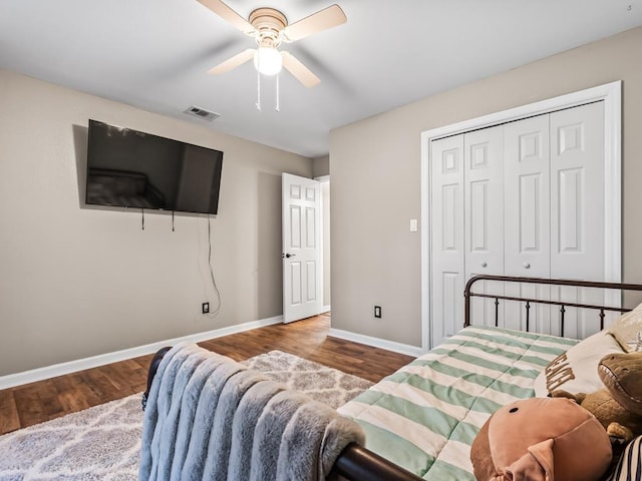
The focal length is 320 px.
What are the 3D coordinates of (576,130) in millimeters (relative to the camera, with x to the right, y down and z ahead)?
(1768, -761, 2193)

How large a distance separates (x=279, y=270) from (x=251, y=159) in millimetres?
1548

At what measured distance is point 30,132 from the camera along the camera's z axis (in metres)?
2.55

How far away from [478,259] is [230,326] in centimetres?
286

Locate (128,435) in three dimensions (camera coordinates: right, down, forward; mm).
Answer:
(-1104, 1121, 1819)

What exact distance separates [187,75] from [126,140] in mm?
888

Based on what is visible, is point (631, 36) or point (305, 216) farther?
point (305, 216)

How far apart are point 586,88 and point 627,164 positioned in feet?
1.93

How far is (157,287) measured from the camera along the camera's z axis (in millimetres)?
3271

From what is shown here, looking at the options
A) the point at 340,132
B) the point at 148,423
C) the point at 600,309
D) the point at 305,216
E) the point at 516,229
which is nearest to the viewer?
the point at 148,423

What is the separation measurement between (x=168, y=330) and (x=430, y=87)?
11.4 ft

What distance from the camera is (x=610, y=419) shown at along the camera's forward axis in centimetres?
72

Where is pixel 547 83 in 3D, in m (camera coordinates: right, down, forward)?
(1.65, -1.15, 2.31)

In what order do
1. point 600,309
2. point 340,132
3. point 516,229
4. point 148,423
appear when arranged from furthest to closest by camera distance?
point 340,132 → point 516,229 → point 600,309 → point 148,423

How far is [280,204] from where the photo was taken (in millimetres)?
4496

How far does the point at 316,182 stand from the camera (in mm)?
4773

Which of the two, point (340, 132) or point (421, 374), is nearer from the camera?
point (421, 374)

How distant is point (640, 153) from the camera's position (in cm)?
197

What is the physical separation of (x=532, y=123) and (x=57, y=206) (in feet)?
12.7

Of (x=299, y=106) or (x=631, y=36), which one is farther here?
(x=299, y=106)

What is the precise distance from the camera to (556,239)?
2.26 meters

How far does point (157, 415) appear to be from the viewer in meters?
0.96

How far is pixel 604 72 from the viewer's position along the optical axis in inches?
82.7
